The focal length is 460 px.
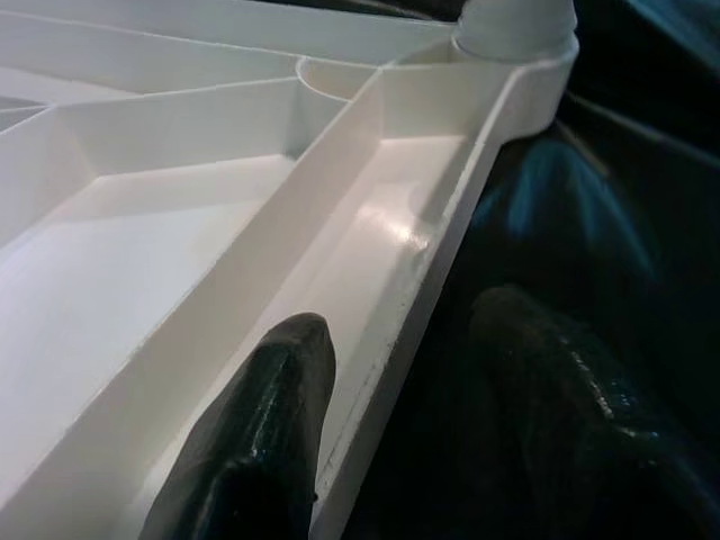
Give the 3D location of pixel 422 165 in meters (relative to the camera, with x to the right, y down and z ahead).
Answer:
(0.025, -0.045, 0.199)

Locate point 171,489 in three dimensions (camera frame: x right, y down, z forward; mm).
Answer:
(-24, 28, 58)

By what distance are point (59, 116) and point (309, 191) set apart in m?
0.109

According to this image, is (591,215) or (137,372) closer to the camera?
(137,372)

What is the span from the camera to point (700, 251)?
6.53 inches

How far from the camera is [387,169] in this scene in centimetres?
19.8

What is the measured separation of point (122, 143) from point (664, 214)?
0.226 meters

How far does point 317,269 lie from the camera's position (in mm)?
157

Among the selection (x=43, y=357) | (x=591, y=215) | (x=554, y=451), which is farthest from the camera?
(x=591, y=215)

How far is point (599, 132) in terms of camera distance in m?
0.218

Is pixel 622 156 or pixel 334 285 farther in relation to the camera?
pixel 622 156

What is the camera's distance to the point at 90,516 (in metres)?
0.093

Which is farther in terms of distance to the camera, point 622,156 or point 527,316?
point 622,156

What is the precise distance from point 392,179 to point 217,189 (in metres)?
0.075

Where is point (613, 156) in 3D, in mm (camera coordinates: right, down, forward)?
(113, -51, 206)

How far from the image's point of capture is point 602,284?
0.157m

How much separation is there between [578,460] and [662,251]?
0.446 feet

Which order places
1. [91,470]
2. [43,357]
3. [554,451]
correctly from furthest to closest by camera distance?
[43,357], [91,470], [554,451]

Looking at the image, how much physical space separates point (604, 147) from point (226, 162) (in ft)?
0.571

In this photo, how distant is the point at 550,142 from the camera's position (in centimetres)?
21.4

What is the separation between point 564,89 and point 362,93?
0.101 m

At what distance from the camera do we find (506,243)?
0.170 meters

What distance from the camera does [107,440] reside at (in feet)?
0.315
